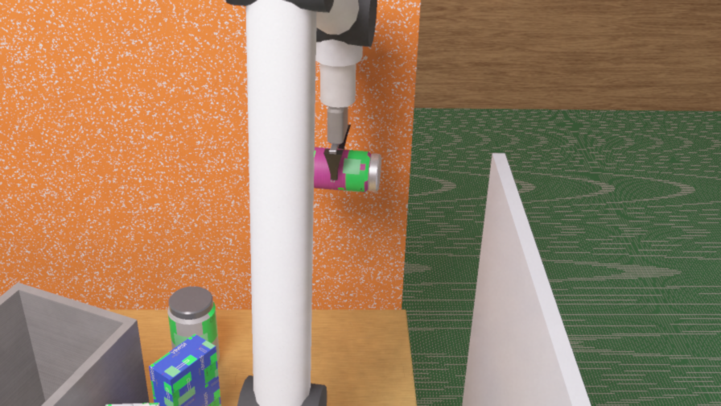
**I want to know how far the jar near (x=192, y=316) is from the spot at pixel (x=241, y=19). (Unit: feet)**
1.6 ft.

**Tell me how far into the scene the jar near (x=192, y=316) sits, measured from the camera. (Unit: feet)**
4.4 ft.

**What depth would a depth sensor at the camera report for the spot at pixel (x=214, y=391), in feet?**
4.1 ft.

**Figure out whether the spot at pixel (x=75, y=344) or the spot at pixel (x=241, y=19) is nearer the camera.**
The spot at pixel (x=75, y=344).

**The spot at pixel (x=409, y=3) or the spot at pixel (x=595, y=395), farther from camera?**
The spot at pixel (x=595, y=395).

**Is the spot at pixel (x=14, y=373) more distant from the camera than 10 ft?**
No.

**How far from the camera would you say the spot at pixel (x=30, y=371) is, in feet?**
4.2 ft.

